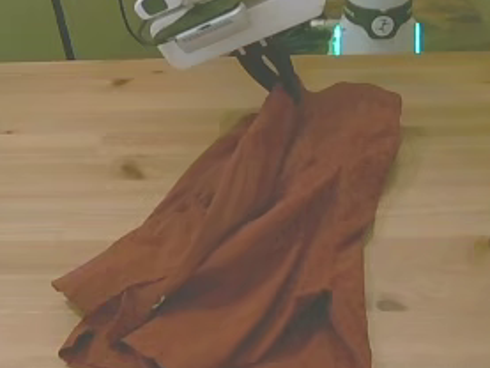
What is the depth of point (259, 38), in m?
0.771
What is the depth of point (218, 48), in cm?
78.2
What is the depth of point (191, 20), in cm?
76.7
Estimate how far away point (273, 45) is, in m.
0.776
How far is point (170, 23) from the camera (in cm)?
77.2
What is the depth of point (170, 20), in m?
0.760
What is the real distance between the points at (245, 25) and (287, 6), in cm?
5.5
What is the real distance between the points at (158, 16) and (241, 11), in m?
0.093
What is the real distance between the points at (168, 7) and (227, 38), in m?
0.073
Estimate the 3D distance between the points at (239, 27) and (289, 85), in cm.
9.5
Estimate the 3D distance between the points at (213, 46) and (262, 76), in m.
0.068
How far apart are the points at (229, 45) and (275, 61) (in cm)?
5.5
